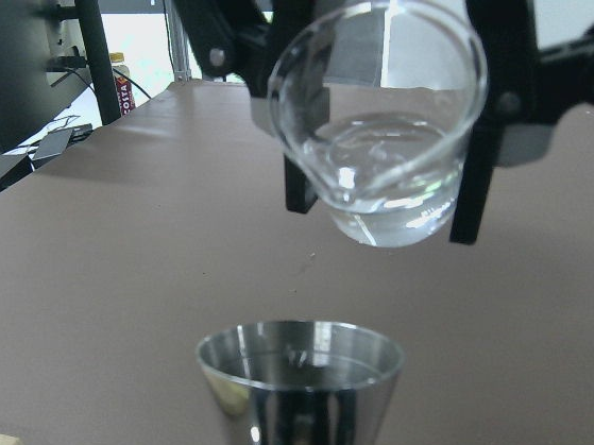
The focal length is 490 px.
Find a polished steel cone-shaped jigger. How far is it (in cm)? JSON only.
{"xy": [302, 390], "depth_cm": 9.3}
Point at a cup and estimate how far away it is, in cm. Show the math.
Location: (377, 89)
Edges: (269, 86), (466, 142)
Size in the image = √((466 - 269)² + (142 - 86)²) = 205 px
Physical size ≈ 6.7 cm
Distance = focal length · physical size / size in the image = 490 · 6.7 / 205 = 16.0 cm
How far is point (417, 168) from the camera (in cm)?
15.9
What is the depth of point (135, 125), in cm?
92.5
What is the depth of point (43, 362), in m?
0.39
